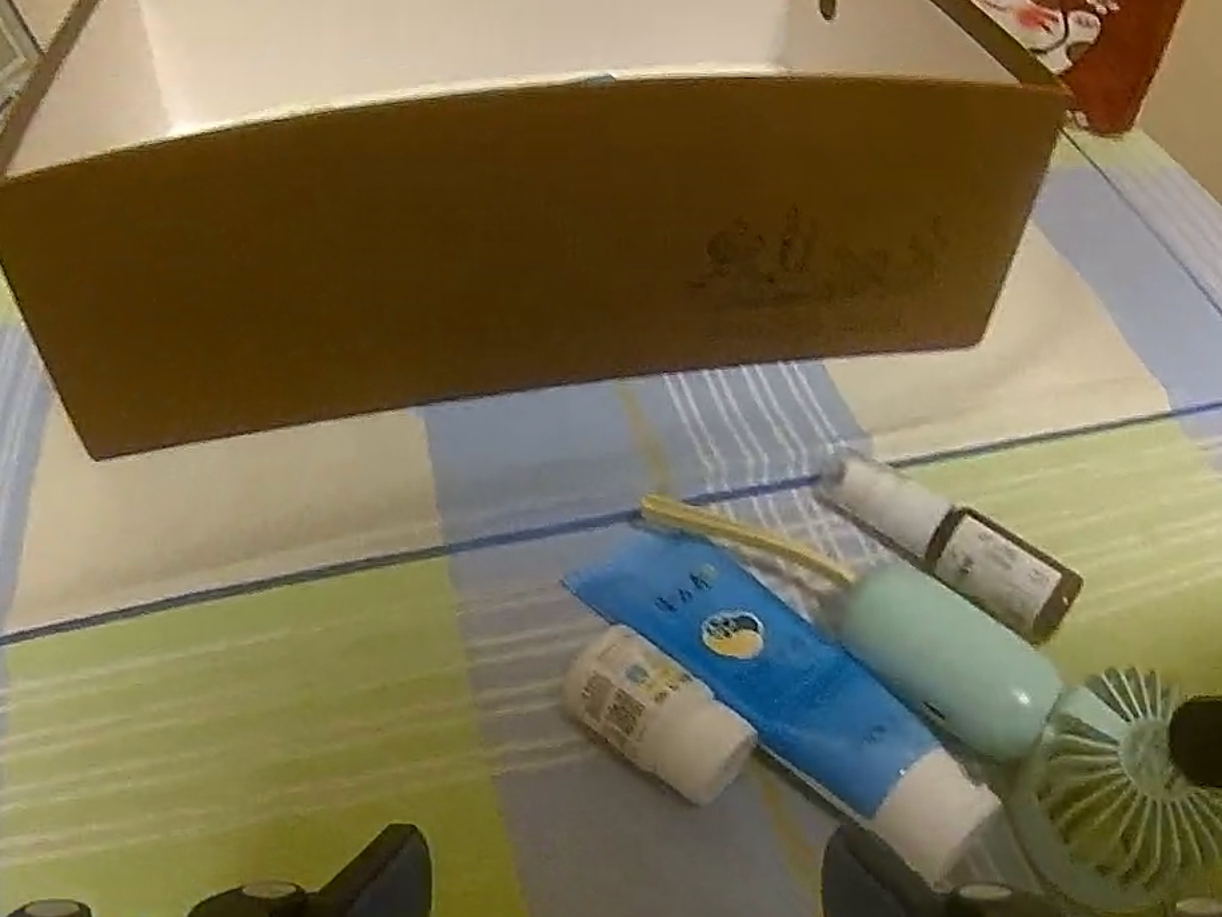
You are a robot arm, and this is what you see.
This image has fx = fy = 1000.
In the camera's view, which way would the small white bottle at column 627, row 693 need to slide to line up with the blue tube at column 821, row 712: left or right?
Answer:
Right
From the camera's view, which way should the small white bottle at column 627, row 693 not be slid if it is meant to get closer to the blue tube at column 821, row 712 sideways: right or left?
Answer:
Left
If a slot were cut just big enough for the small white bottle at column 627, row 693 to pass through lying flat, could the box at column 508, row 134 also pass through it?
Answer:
No
